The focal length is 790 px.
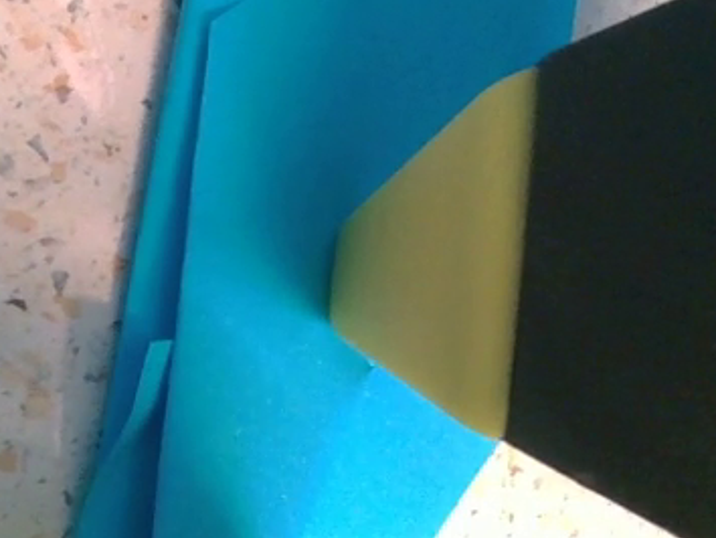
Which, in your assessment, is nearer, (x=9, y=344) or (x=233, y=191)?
(x=9, y=344)

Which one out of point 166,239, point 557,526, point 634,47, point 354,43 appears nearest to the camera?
point 634,47

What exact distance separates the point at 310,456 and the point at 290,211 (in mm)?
35

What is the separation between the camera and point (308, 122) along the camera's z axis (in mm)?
111

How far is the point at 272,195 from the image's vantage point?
106 millimetres

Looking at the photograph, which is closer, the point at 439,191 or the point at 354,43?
the point at 439,191

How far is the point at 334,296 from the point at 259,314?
12 mm

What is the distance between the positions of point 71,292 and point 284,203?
0.109 feet

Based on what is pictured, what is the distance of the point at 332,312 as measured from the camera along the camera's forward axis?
11.2cm

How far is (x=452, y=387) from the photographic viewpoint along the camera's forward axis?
7.9cm

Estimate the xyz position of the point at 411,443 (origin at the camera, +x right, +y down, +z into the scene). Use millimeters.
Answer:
(9, 29, 130)

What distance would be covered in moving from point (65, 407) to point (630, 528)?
158 mm

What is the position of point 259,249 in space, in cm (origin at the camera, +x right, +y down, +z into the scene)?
(-1.3, -0.2, 10.5)

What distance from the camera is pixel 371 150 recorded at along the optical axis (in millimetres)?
121

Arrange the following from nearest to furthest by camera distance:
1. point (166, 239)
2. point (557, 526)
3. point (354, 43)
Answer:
1. point (166, 239)
2. point (354, 43)
3. point (557, 526)

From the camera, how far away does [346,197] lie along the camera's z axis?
117mm

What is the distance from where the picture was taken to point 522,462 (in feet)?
0.52

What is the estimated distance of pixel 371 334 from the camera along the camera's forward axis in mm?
99

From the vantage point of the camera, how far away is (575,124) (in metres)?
0.07

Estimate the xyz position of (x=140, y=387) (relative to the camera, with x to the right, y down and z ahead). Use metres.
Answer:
(-0.026, 0.014, 0.091)

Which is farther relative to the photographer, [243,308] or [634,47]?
[243,308]

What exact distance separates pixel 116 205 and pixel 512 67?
3.38 inches

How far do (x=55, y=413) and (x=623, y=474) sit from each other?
0.06 meters
